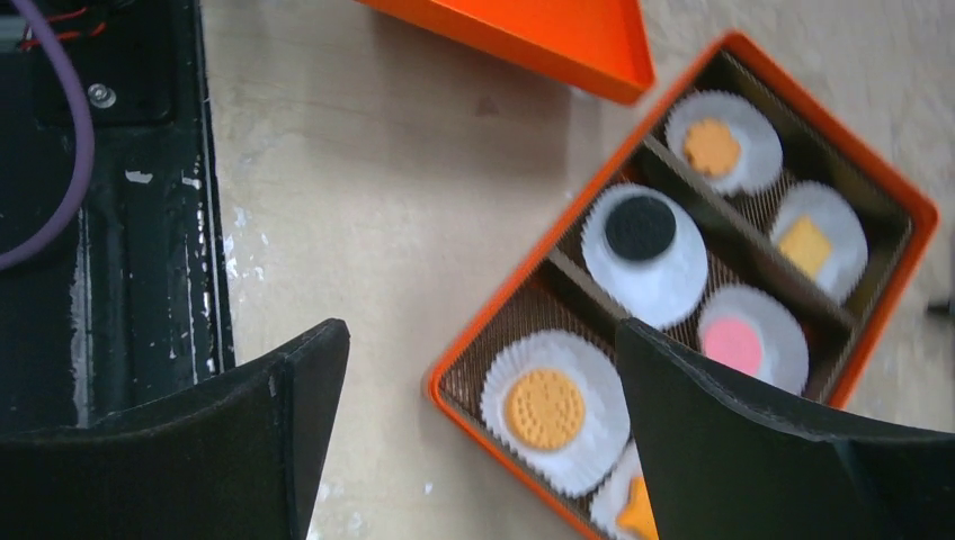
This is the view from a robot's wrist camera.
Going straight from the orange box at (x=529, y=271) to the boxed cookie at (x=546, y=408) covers 3 inches.
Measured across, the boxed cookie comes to 2 inches.
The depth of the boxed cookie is 11 inches.
